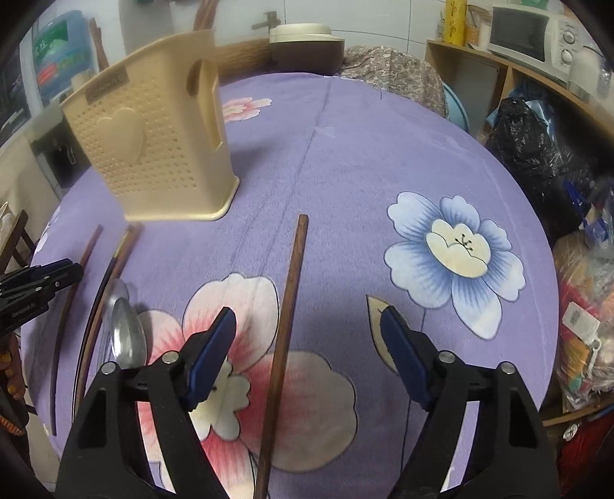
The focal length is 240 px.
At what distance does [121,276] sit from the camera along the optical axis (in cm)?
16.0

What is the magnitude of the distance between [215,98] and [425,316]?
221mm

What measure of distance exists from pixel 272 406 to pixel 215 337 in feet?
0.191

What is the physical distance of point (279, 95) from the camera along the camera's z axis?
407 mm

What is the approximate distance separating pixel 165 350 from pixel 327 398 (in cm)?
10.7

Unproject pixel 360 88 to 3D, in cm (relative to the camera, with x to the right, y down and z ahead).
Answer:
(11.1, -33.7, 41.0)

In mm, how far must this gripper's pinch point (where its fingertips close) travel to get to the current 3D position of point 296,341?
20

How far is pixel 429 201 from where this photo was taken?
201 millimetres

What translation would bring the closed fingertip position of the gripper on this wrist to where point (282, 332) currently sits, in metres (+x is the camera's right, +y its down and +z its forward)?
(-0.016, 0.015, 0.006)

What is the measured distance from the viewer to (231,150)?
27.1cm

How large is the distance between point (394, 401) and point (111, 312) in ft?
0.683

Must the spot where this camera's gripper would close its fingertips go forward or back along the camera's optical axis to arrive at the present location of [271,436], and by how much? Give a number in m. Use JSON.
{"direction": "back", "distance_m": 0.033}

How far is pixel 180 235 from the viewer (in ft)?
0.611

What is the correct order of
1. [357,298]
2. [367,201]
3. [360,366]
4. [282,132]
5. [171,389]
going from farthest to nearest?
[282,132] → [367,201] → [357,298] → [360,366] → [171,389]

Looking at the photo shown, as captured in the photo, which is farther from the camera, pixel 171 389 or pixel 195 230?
pixel 195 230

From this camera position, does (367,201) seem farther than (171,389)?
Yes

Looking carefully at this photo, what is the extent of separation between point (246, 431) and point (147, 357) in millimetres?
83

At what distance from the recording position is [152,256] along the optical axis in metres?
0.173

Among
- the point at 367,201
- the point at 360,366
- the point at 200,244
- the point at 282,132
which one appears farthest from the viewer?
the point at 282,132

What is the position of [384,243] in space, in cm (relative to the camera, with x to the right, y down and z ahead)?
(5.8, -0.4, 17.3)

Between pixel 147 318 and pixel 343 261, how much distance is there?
0.151 metres

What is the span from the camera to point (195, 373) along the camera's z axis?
0.065 metres

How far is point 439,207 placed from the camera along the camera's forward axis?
196 millimetres

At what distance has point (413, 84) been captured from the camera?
1.873 feet

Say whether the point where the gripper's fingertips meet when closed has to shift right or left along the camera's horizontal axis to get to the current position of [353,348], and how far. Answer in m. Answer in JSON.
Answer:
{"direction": "right", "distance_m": 0.025}

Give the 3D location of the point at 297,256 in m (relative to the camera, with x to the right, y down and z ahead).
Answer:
(-0.007, 0.006, 0.169)
